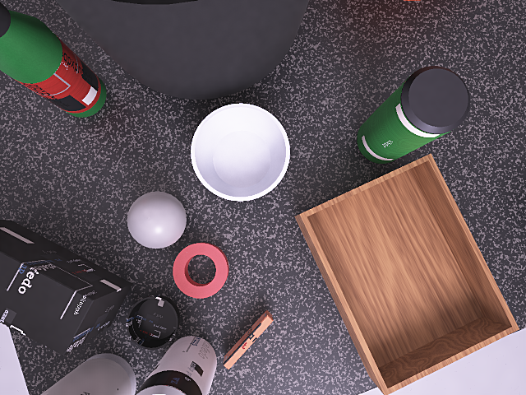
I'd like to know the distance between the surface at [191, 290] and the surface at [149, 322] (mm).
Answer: 58
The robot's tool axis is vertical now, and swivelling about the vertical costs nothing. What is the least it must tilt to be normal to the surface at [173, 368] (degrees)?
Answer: 90
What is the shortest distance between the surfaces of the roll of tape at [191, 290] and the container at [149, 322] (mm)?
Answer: 14
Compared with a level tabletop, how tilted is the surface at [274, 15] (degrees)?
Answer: 89
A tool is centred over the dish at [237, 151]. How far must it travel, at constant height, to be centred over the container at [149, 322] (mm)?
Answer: 188
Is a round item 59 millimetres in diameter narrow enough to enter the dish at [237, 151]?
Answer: yep
